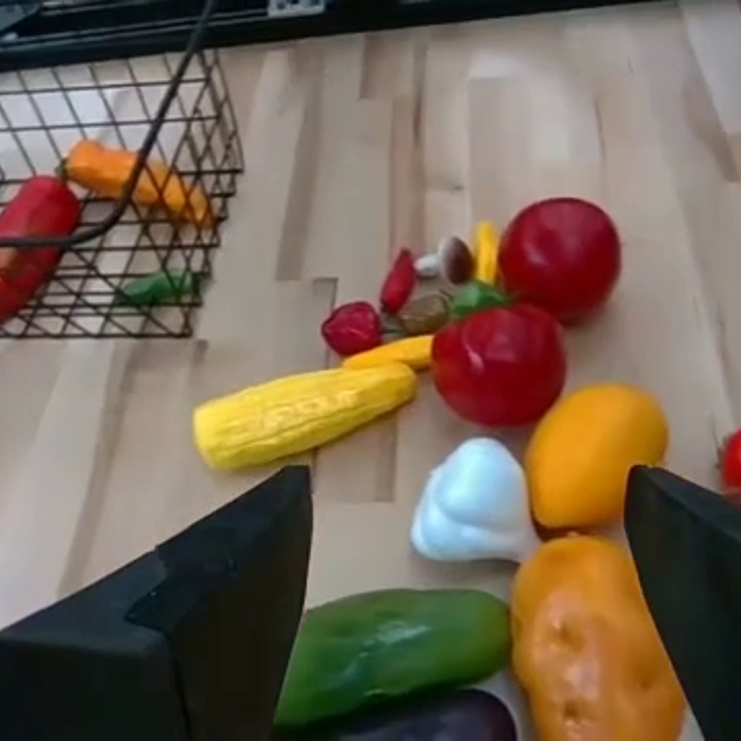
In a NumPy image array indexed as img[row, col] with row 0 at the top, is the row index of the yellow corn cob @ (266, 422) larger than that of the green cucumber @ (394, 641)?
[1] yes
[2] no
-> [2]
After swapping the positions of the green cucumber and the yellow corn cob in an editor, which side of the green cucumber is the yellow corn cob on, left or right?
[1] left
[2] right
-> [2]
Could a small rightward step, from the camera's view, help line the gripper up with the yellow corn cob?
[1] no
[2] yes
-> [1]
